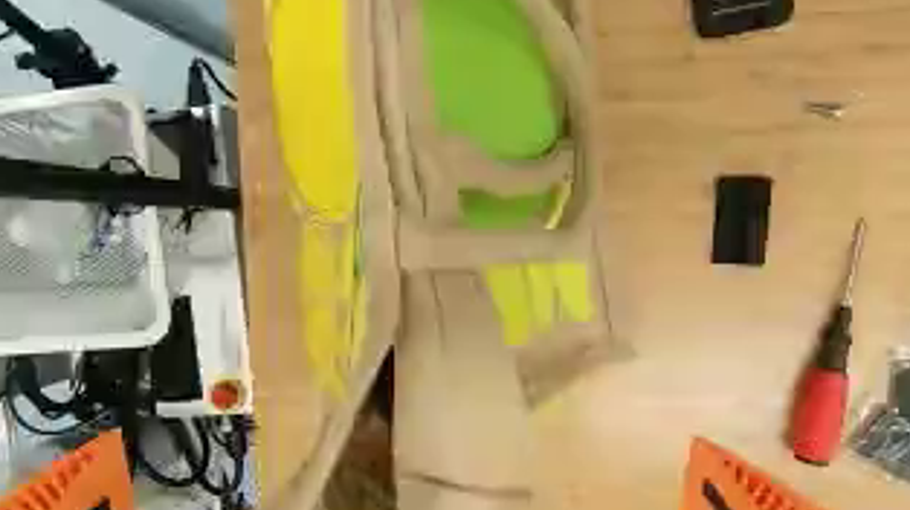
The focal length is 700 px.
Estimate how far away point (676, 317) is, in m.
0.49
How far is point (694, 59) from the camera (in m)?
0.47
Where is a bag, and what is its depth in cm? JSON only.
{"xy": [439, 340], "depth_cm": 25.5}
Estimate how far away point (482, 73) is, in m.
0.39
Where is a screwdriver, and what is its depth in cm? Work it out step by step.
Pixel: (818, 418)
Opposite edges: (806, 462), (866, 223)
Apparent size = √((866 − 806)² + (462 − 223)²) = 246 px
Physical size ≈ 16.3 cm
Depth = focal length × physical size / apparent size = 700 × 16.3 / 246 = 46.4 cm
